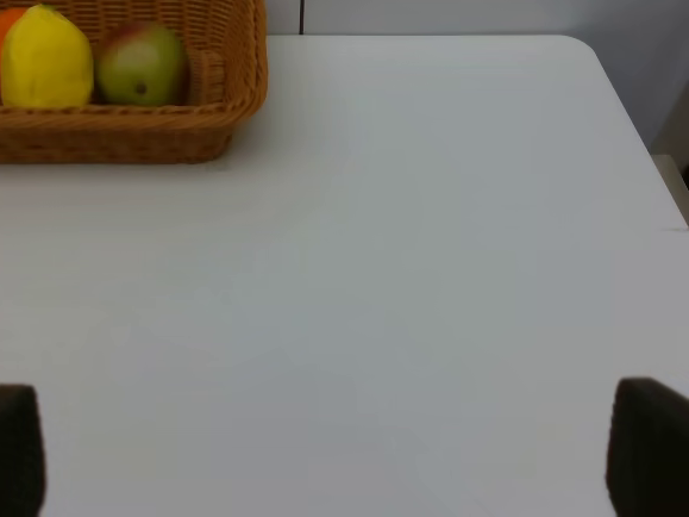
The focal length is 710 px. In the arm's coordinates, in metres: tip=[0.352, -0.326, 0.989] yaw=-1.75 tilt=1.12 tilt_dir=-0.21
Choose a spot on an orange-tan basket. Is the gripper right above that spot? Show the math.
Orange-tan basket: pixel (166, 143)
Spot straight below the gripper: below the picture
Offset right in the picture ≈ -0.092 m
Offset up in the picture ≈ 0.347 m
Picture right, in the arm's axes = (cos(yaw), sin(yaw)) = (cos(-1.75), sin(-1.75)) = (-0.178, -0.984)
Picture up, in the arm's axes = (-sin(yaw), cos(yaw)) = (0.984, -0.178)
Move = offset right · picture right + offset up · picture up = -0.092 · (-0.178, -0.984) + 0.347 · (0.984, -0.178) = (0.358, 0.029) m
Goal = tip + move = (0.352, -0.326) + (0.358, 0.029) = (0.710, -0.297) m
Distance to move = √(0.358² + 0.029²) = 0.359 m
Lined up (within 0.02 m)? 0.359 ≥ 0.02, so no
